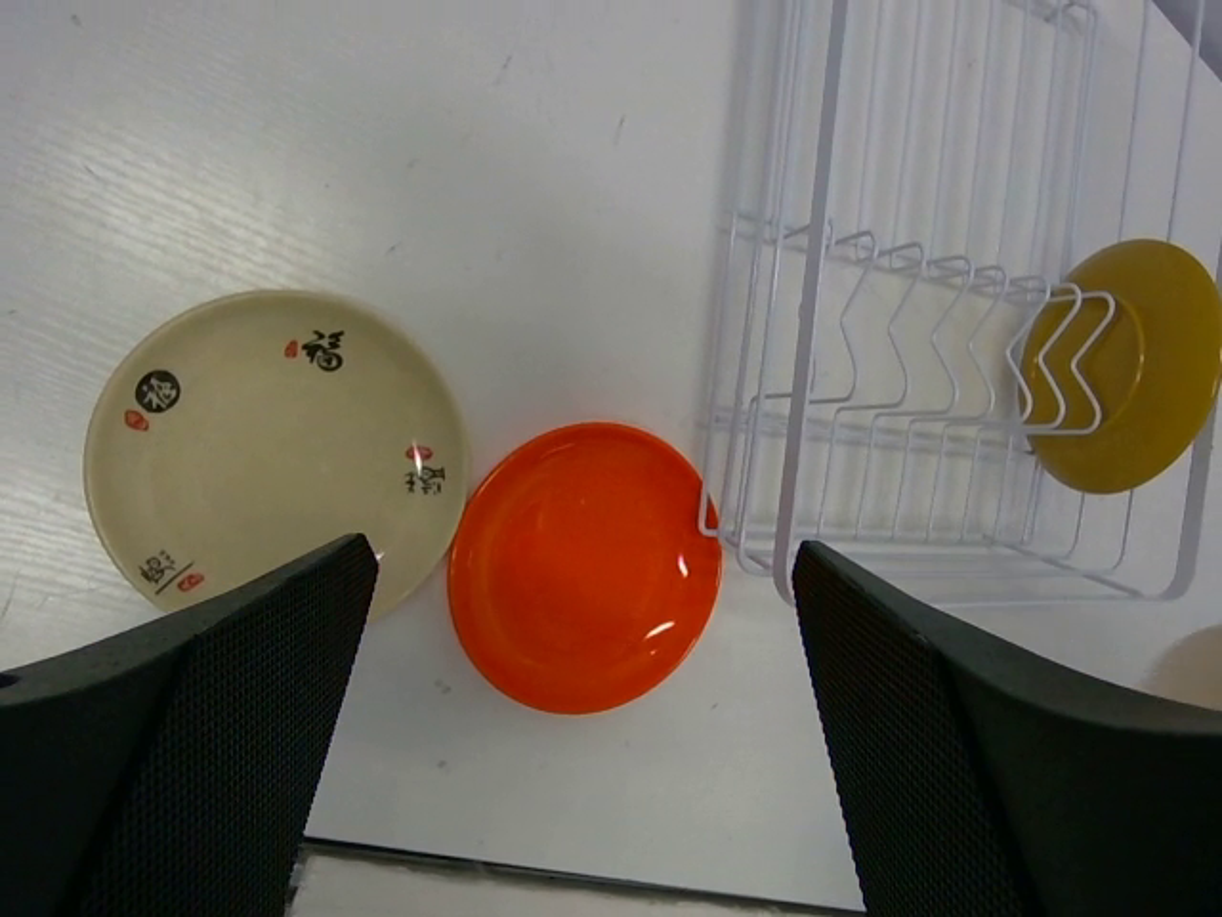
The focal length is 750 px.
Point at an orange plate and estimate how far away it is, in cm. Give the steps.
Location: (583, 564)
Edges: (543, 435), (620, 703)
Span in pixels = √((620 - 543)² + (703 - 435)²) = 279 px
True span ≈ 14.8 cm
Distance from the camera = focal length · true span / span in pixels = 750 · 14.8 / 279 = 39.8 cm
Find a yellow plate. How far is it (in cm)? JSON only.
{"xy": [273, 425], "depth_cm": 32.2}
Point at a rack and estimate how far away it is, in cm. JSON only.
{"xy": [940, 153], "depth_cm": 46.2}
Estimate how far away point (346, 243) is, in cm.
33.1
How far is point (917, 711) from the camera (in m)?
0.090
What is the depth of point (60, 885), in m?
0.070
